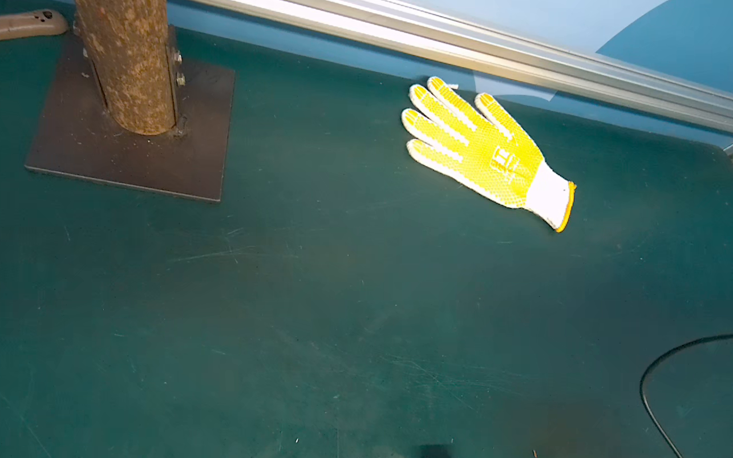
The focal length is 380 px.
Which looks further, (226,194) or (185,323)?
(226,194)

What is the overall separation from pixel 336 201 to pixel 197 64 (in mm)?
183

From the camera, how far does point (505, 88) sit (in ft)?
1.669

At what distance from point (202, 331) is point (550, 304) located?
0.345 metres

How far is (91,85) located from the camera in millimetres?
330

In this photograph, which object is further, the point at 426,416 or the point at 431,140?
the point at 431,140

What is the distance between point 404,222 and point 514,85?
243 millimetres

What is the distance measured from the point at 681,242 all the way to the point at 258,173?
1.802ft

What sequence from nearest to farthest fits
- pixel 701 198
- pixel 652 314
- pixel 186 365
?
pixel 186 365, pixel 652 314, pixel 701 198

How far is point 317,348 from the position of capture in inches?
11.96

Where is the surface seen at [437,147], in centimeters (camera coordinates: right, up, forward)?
(7.5, 8.0, 43.9)

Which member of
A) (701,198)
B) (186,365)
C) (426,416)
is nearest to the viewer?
(186,365)

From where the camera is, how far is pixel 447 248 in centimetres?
39.4

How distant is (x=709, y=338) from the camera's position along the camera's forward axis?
479 mm

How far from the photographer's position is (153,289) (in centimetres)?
27.8

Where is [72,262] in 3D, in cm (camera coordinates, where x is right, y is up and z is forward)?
(-21.7, -2.3, 26.6)

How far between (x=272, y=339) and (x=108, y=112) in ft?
0.752

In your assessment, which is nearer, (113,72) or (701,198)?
(113,72)

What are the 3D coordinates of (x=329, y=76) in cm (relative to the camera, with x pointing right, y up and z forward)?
(-4.2, 15.0, 43.3)

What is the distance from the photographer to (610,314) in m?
0.436

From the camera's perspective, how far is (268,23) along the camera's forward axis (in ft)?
1.345

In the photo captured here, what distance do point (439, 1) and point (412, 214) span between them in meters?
0.213

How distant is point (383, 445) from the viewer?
290 mm
